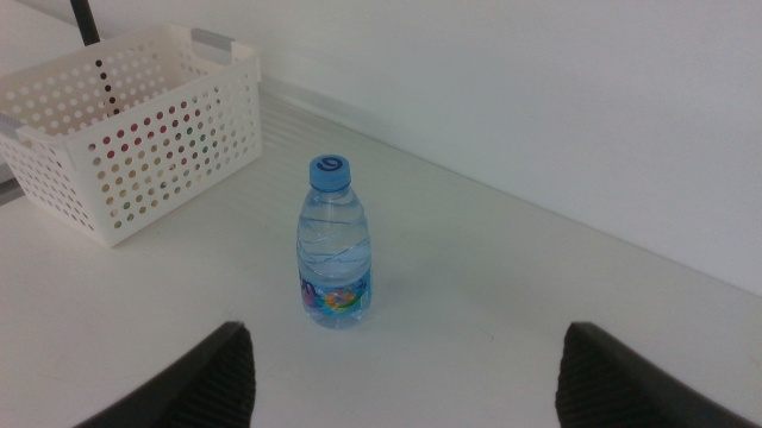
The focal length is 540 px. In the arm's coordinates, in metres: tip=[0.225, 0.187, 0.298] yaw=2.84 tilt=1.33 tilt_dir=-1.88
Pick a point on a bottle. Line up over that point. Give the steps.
Bottle: at (331, 232)
Going straight down, the gripper lands: below the picture
Offset right in the picture ~ -0.044 m
Offset up in the picture ~ 0.257 m
Picture right, in the arm's axes = (cos(yaw), sin(yaw)) = (cos(2.84), sin(2.84)) = (-0.955, 0.297)
Picture up, in the arm's axes = (-sin(yaw), cos(yaw)) = (-0.297, -0.955)
Move = offset right * picture right + offset up * picture up = -0.044 * (-0.955, 0.297) + 0.257 * (-0.297, -0.955) = (-0.034, -0.259) m
New position = tip + move = (0.225, 0.187) + (-0.034, -0.259) = (0.191, -0.072) m
Length of the move = sqrt((-0.034)**2 + (-0.259)**2) = 0.261 m
Lined up to begin with (within 0.02 m)? 0.261 >= 0.02, so no
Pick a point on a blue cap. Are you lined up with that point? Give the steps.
Blue cap: at (329, 165)
Going straight down, the gripper lands: below the picture
Offset right in the picture ~ -0.046 m
Offset up in the picture ~ 0.282 m
Picture right, in the arm's axes = (cos(yaw), sin(yaw)) = (cos(2.84), sin(2.84)) = (-0.955, 0.297)
Picture up, in the arm's axes = (-sin(yaw), cos(yaw)) = (-0.297, -0.955)
Move = offset right * picture right + offset up * picture up = -0.046 * (-0.955, 0.297) + 0.282 * (-0.297, -0.955) = (-0.040, -0.283) m
New position = tip + move = (0.225, 0.187) + (-0.040, -0.283) = (0.185, -0.096) m
Length of the move = sqrt((-0.040)**2 + (-0.283)**2) = 0.286 m
Lined up (within 0.02 m)? 0.286 >= 0.02, so no
